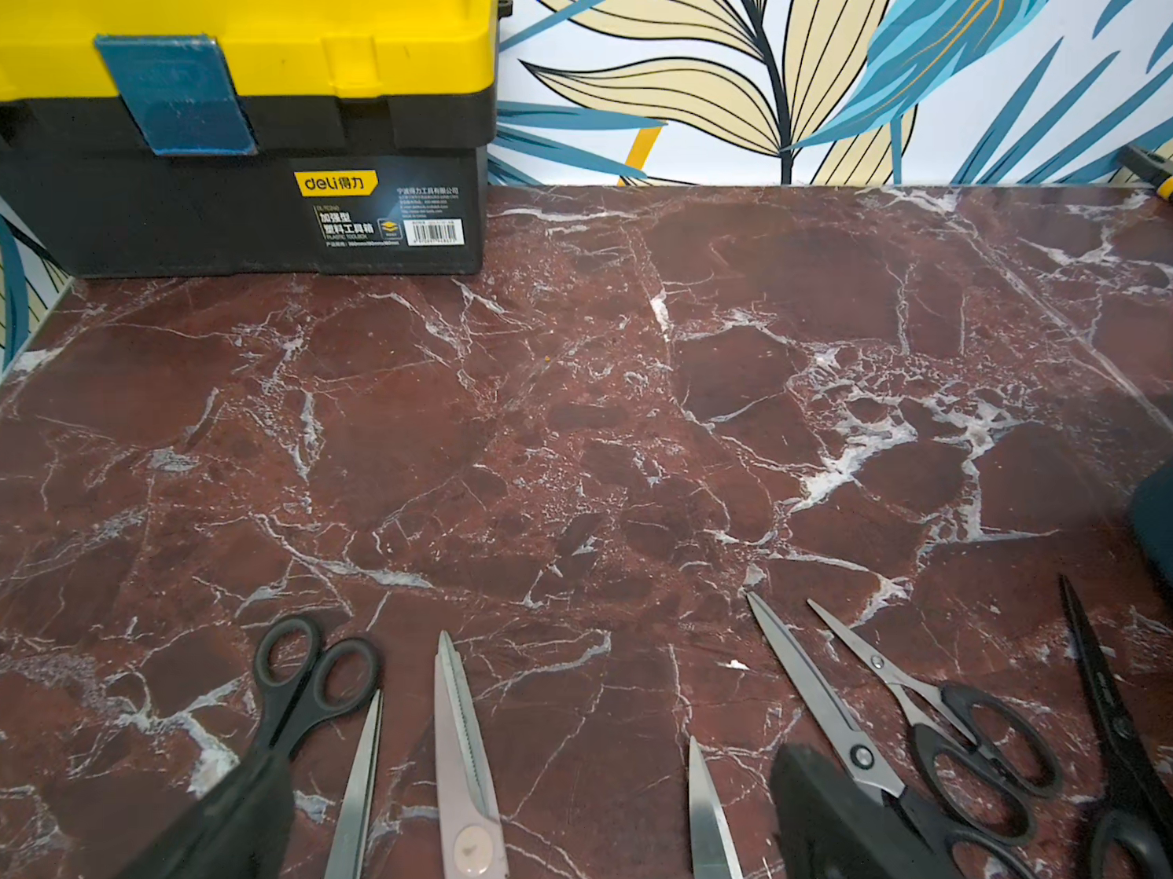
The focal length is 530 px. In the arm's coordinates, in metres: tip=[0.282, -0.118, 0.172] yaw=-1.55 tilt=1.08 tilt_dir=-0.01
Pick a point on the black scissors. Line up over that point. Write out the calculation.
Black scissors: pixel (297, 708)
Going straight down, the gripper lands at: (512, 822)
Gap right in the image ≈ -0.101 m
Gap up in the image ≈ 0.042 m
Image right, in the arm's axes = (cos(yaw), sin(yaw)) = (cos(-1.55), sin(-1.55)) = (0.021, -1.000)
Image up, in the arm's axes = (-sin(yaw), cos(yaw)) = (1.000, 0.021)
Move = gap right × image right + gap up × image up = -0.101 × (0.021, -1.000) + 0.042 × (1.000, 0.021) = (0.040, 0.102) m
Target = tip + move = (0.282, -0.118) + (0.040, 0.102) = (0.322, -0.016) m
Length of the move = √(0.040² + 0.102²) = 0.110 m
Already lined up (within 0.02 m)? 0.110 ≥ 0.02, so no
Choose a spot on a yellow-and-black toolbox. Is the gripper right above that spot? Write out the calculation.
Yellow-and-black toolbox: pixel (187, 135)
Going straight down, the gripper lands at: (512, 822)
Gap right in the image ≈ -0.202 m
Gap up in the image ≈ 0.323 m
Image right, in the arm's axes = (cos(yaw), sin(yaw)) = (cos(-1.55), sin(-1.55)) = (0.021, -1.000)
Image up, in the arm's axes = (-sin(yaw), cos(yaw)) = (1.000, 0.021)
Move = gap right × image right + gap up × image up = -0.202 × (0.021, -1.000) + 0.323 × (1.000, 0.021) = (0.319, 0.209) m
Target = tip + move = (0.282, -0.118) + (0.319, 0.209) = (0.601, 0.091) m
Length of the move = √(0.319² + 0.209²) = 0.381 m
Lined up (within 0.02 m)? 0.381 ≥ 0.02, so no
